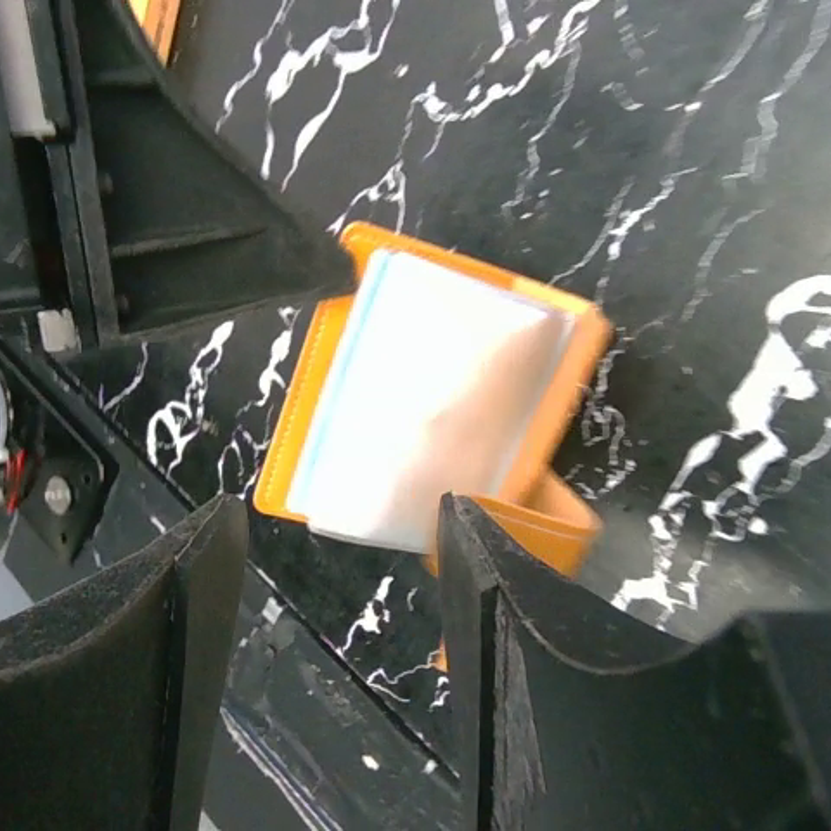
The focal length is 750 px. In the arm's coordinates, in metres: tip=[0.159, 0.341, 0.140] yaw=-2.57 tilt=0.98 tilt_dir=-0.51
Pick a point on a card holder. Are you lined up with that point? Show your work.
Card holder: pixel (549, 520)
Spot straight below the gripper: (549, 462)
Error right in the image: about 0.001 m
Error up in the image: about -0.019 m
Image right, in the arm's axes = (cos(yaw), sin(yaw)) = (cos(-2.57), sin(-2.57)) = (-0.841, -0.541)
Image up, in the arm's axes = (-sin(yaw), cos(yaw)) = (0.541, -0.841)
Move = error right * image right + error up * image up = 0.001 * (-0.841, -0.541) + (-0.019) * (0.541, -0.841) = (-0.011, 0.015) m
Goal = tip + move = (0.159, 0.341) + (-0.011, 0.015) = (0.148, 0.356) m
Distance to move = sqrt((-0.011)^2 + 0.015^2) = 0.019 m
Lined up (within 0.02 m)? 0.019 < 0.02, so yes
